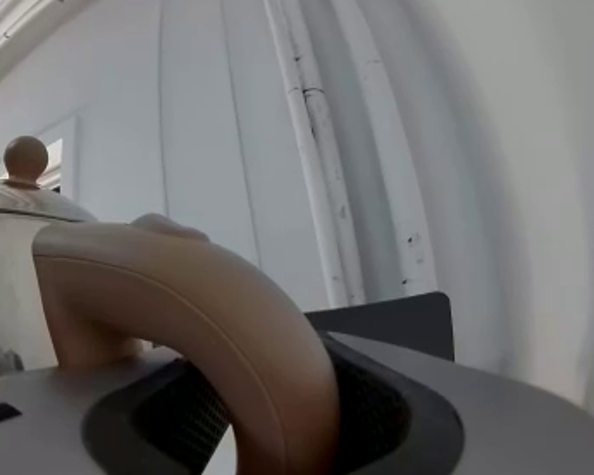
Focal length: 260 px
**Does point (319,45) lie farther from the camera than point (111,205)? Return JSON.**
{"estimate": false}

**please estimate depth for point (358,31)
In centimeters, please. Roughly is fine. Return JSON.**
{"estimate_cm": 64}

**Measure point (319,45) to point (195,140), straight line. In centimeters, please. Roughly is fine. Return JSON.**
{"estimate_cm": 54}

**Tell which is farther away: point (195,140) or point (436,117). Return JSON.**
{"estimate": "point (195,140)"}

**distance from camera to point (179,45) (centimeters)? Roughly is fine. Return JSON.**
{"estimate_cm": 81}

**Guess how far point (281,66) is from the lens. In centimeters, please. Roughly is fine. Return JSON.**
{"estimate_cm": 67}

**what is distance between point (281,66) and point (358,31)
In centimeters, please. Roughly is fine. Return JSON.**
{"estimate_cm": 27}

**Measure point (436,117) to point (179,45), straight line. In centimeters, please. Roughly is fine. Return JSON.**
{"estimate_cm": 100}

